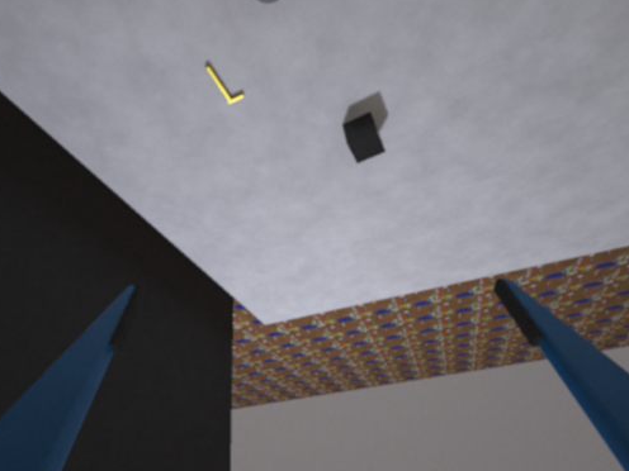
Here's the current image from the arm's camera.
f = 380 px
Of the point at (563,171) and the cube @ (363,137), the more remote from the camera is the point at (563,171).
The range from the camera to the point at (372,65) is 510 millimetres.
In camera coordinates, the hex key @ (222,87) has a depth of 499 millimetres.
